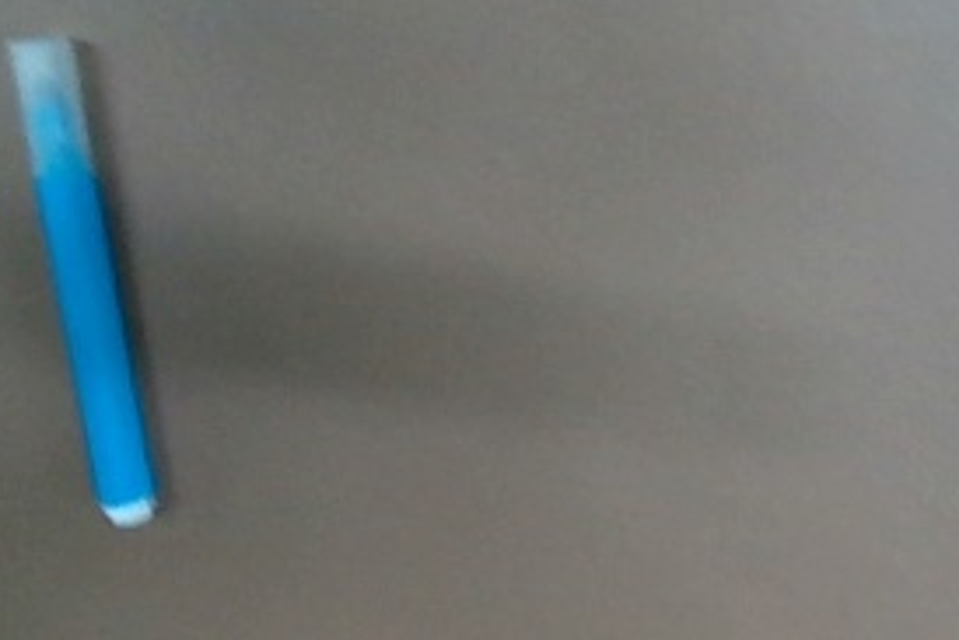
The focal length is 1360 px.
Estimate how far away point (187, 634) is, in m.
0.404
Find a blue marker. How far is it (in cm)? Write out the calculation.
Location: (85, 278)
Edges: (41, 39), (134, 527)
Apparent size = √((134 − 41)² + (527 − 39)²) = 497 px
Physical size ≈ 13.3 cm
Distance = focal length × physical size / apparent size = 1360 × 13.3 / 497 = 36.4 cm
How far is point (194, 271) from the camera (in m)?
0.363
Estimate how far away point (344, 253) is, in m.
0.357
